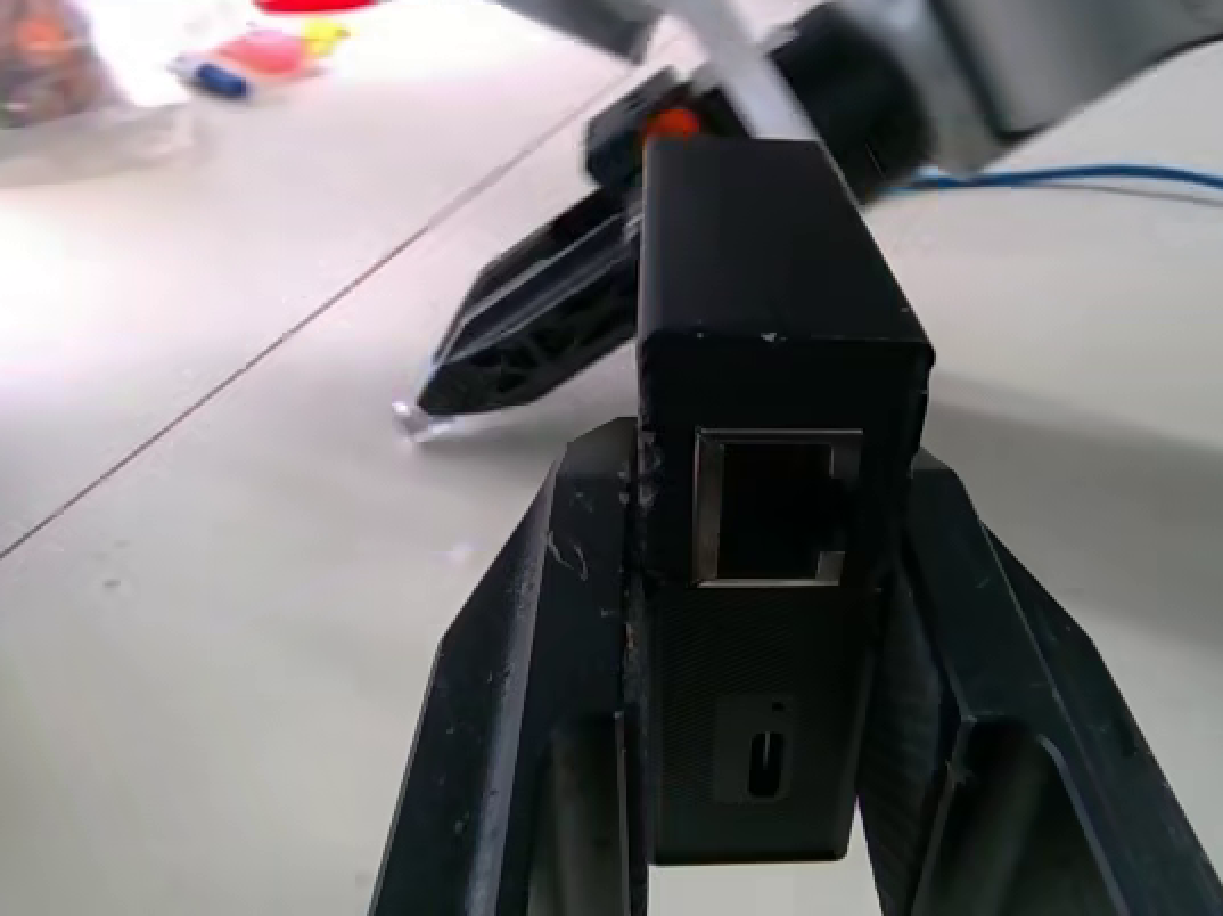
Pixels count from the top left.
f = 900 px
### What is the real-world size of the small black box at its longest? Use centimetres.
~7.4 cm

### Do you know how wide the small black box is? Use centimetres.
~2.0 cm

